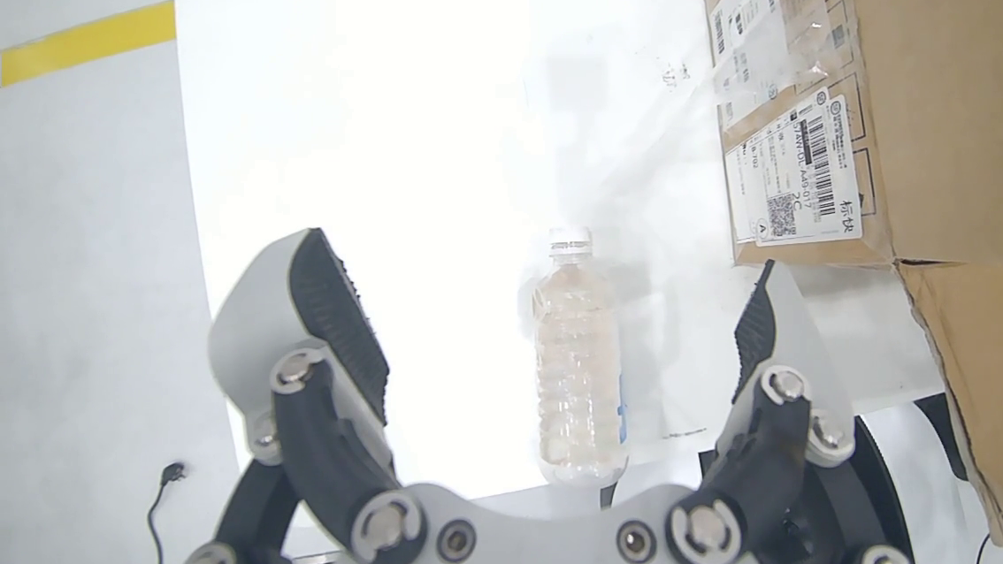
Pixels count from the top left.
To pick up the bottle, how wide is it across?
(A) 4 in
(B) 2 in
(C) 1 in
B
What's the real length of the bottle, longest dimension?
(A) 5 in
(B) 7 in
B
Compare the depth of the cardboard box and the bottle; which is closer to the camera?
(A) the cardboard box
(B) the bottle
A
